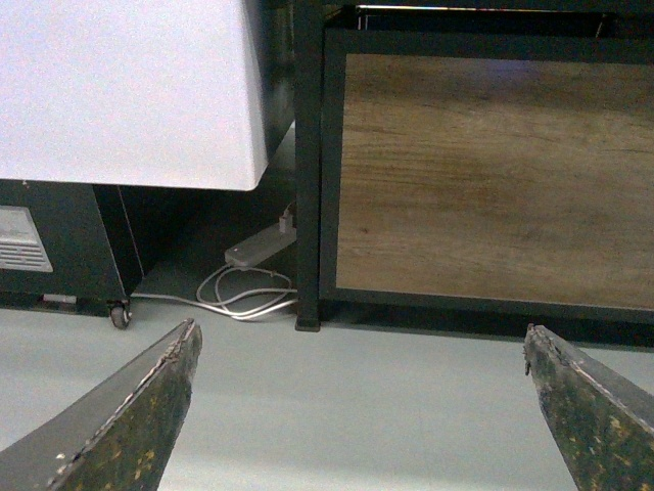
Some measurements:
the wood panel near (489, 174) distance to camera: 61 centimetres
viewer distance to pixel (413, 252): 70 centimetres
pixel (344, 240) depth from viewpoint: 70 centimetres
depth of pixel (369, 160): 62 centimetres
